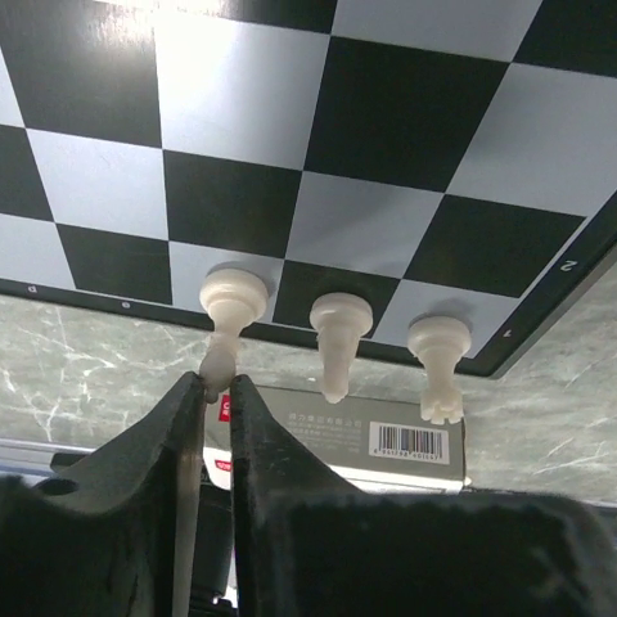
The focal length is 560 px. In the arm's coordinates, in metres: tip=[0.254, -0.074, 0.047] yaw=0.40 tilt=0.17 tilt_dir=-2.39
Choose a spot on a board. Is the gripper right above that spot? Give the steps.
Board: at (406, 153)
Where the gripper would land: (223, 349)
Offset right in the image ≈ 0.036 m
Offset up in the image ≈ 0.057 m
Image right, in the arm's axes = (cos(yaw), sin(yaw)) = (cos(0.40), sin(0.40)) = (0.921, 0.389)
Image up, in the arm's axes = (-sin(yaw), cos(yaw)) = (-0.389, 0.921)
Move = offset right * image right + offset up * image up = 0.036 * (0.921, 0.389) + 0.057 * (-0.389, 0.921) = (0.011, 0.067) m
Goal = tip + move = (0.254, -0.074) + (0.011, 0.067) = (0.265, -0.007) m
Length of the move = sqrt(0.011^2 + 0.067^2) = 0.068 m
Lined up (within 0.02 m)? 0.068 >= 0.02, so no
